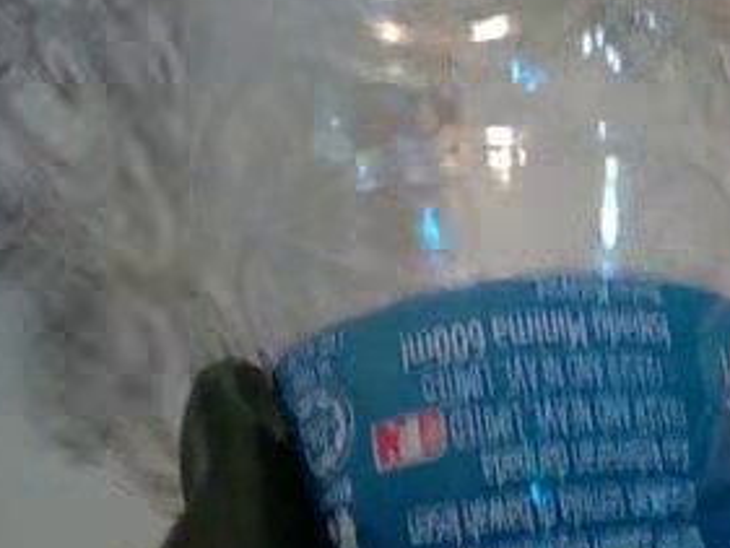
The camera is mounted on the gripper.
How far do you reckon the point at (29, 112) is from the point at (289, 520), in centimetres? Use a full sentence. The vector from the point at (29, 112) to the point at (289, 520) has a length of 17.0 centimetres.
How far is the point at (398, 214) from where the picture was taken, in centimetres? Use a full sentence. Relative to the camera, the point at (398, 214) sits at a depth of 8.8 centimetres.
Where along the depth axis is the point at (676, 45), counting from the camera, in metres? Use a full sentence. From where the picture was taken, the point at (676, 45) is about 0.104 metres away.
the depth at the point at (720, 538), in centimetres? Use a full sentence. Relative to the camera, the point at (720, 538) sits at a depth of 7.6 centimetres.
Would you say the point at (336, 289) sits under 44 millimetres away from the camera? no
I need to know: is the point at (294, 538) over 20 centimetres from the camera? no
